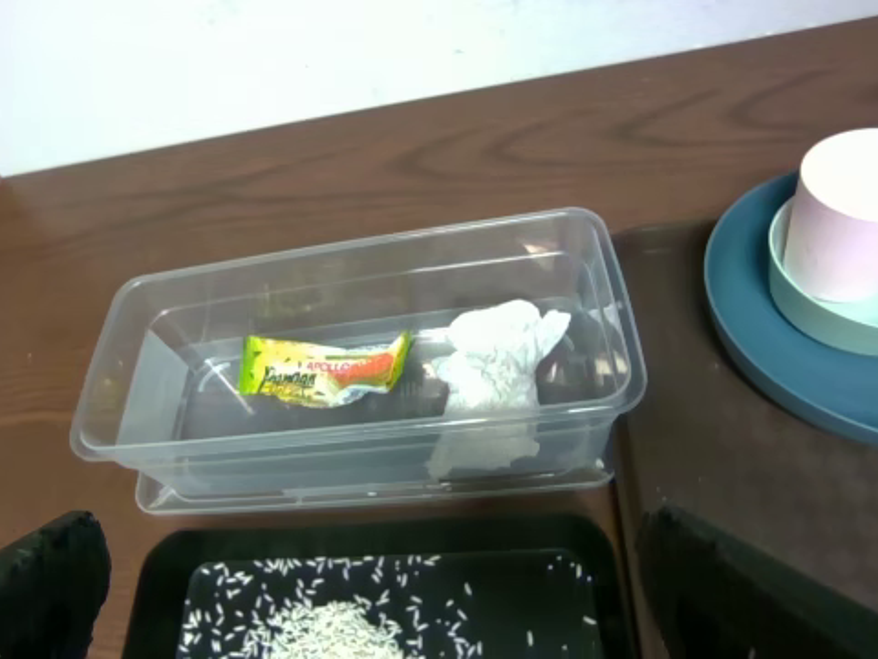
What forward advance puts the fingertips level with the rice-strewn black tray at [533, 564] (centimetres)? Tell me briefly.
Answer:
17.6 cm or so.
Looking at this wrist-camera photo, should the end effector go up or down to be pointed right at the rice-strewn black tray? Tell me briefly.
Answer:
Down from the camera's view.
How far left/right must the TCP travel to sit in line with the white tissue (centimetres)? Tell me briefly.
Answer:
Something like 8.9 cm right.
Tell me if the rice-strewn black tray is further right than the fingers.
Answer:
yes
